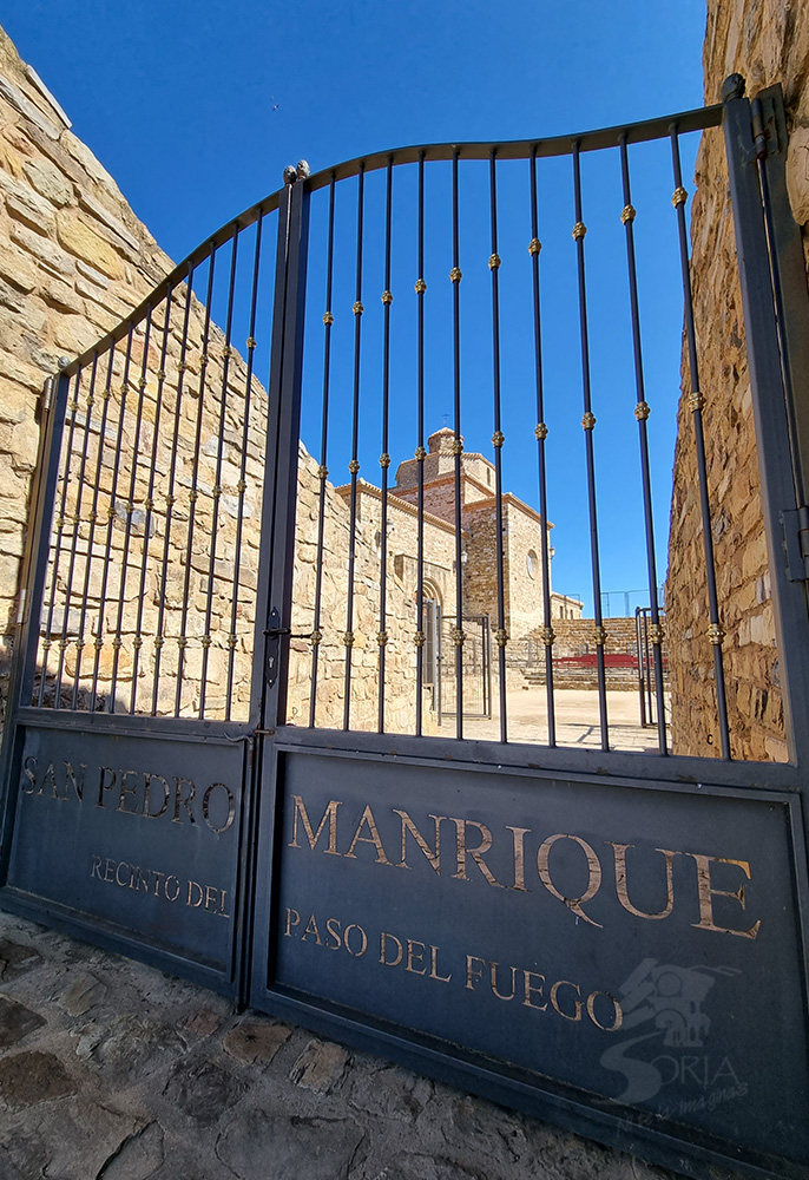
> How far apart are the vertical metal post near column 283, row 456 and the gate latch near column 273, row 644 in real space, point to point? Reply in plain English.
It comes to 54 centimeters.
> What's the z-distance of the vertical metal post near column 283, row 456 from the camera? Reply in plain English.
The vertical metal post near column 283, row 456 sits about 180 centimeters away.
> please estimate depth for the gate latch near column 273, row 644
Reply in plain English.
171 centimeters.
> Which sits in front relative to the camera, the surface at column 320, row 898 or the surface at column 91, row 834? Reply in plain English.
The surface at column 320, row 898.
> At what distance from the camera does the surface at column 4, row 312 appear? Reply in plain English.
248 centimeters from the camera.
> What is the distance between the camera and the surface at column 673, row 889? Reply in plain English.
Maybe 122 centimeters.
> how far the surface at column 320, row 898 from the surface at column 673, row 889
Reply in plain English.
83 centimeters
